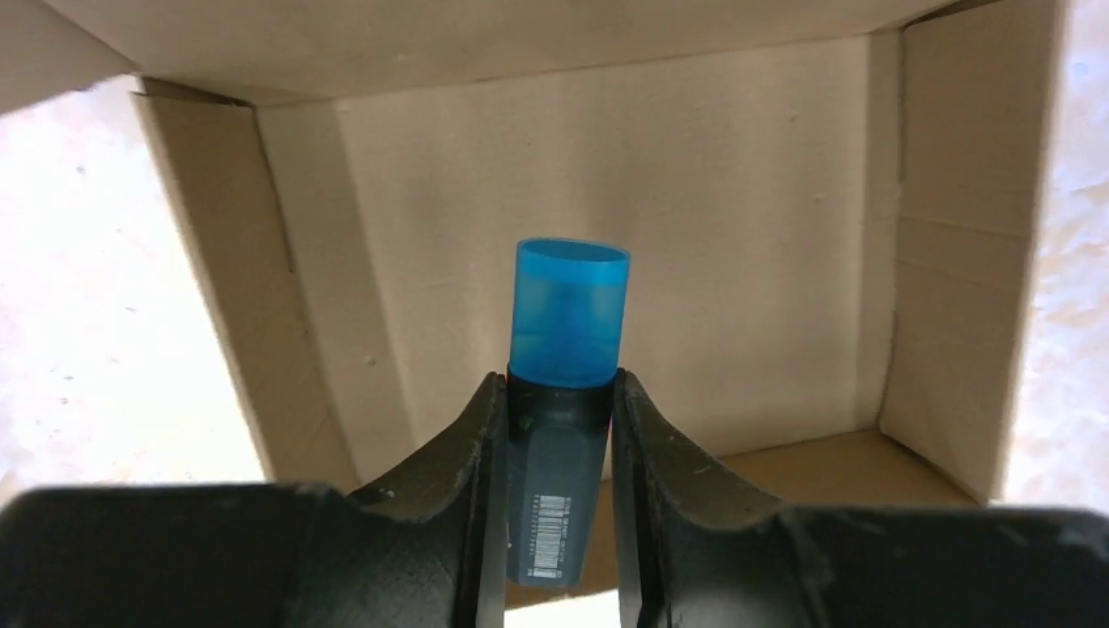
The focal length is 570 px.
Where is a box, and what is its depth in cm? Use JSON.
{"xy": [791, 143], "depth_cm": 22.9}
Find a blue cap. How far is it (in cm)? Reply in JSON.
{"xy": [572, 271], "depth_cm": 12.7}
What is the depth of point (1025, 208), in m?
0.185
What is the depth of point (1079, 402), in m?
0.287
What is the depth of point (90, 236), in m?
0.204
